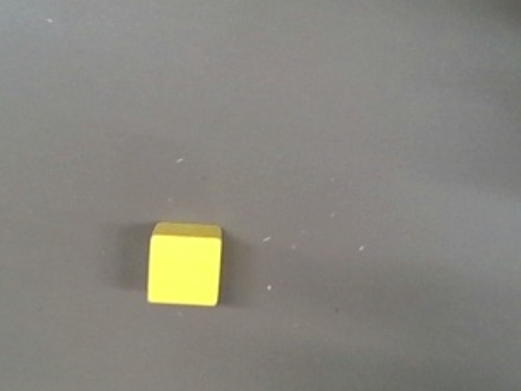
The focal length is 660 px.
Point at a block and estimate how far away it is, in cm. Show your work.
Location: (185, 250)
Edges: (148, 262), (220, 265)
Span in the image = √((220 − 148)² + (265 − 262)²) = 72 px
True span ≈ 5.0 cm
Depth = focal length × true span ÷ span in the image = 660 × 5.0 ÷ 72 = 45.8 cm
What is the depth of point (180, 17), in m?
0.487
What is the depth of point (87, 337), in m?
0.521
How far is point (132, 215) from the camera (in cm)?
50.7
